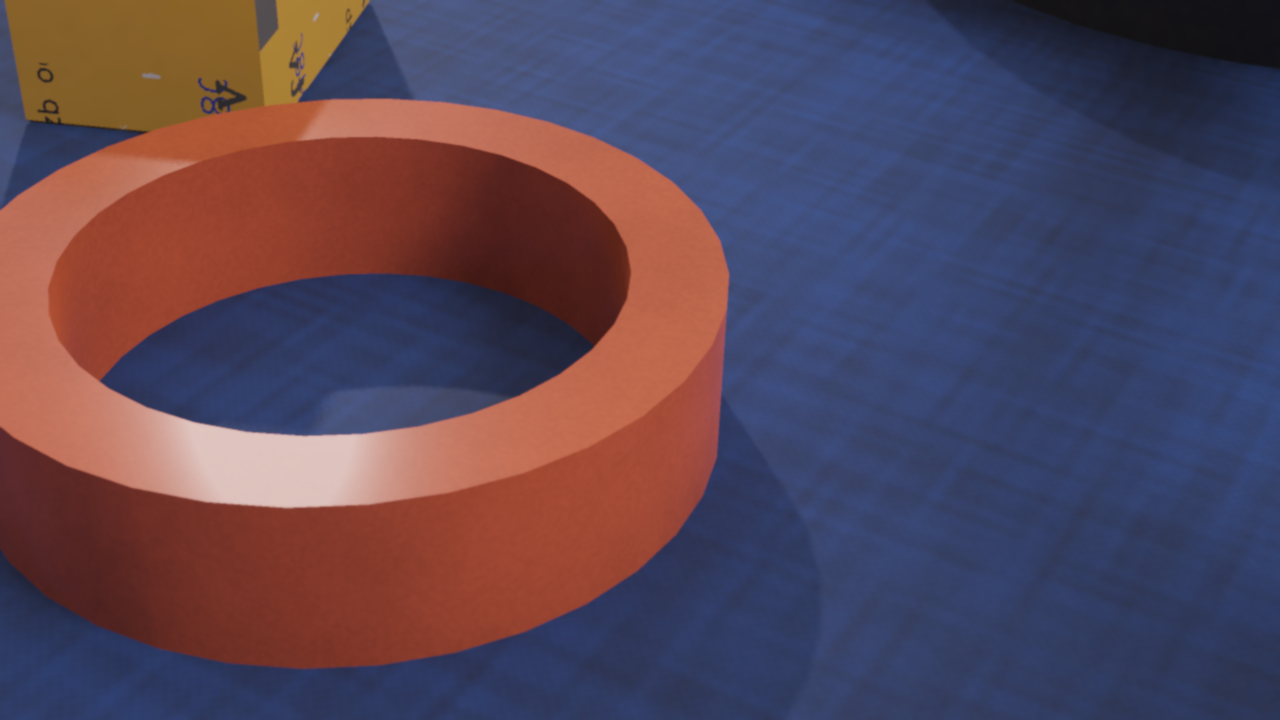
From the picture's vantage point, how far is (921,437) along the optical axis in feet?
0.817

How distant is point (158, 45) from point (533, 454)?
142 mm

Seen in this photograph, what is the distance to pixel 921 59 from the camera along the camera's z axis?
1.166 feet

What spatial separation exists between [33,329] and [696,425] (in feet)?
0.275

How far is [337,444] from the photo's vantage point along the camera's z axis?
204 millimetres

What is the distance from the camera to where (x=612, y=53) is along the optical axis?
0.353 metres

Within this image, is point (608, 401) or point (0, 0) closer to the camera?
point (608, 401)

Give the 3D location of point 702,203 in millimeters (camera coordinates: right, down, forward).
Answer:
(11, -27, 303)

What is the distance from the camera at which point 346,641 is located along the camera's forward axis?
0.206 metres

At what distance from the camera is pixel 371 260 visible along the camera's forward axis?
0.280 metres

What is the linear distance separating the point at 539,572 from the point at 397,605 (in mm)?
17

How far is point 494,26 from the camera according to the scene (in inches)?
14.27

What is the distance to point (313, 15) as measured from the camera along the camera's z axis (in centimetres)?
33.3

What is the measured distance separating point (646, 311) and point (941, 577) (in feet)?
0.165

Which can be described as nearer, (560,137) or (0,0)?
(560,137)

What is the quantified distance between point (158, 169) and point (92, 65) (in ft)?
0.214

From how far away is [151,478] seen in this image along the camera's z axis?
0.197 meters

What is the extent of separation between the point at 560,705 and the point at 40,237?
9.8cm

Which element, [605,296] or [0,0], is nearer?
[605,296]

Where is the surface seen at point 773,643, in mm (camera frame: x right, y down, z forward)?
(16, 34, 213)

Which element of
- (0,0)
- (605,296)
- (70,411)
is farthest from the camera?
(0,0)

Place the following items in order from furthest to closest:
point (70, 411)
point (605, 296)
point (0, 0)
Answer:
point (0, 0)
point (605, 296)
point (70, 411)

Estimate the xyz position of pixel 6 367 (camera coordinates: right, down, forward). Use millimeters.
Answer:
(-76, 1, 214)
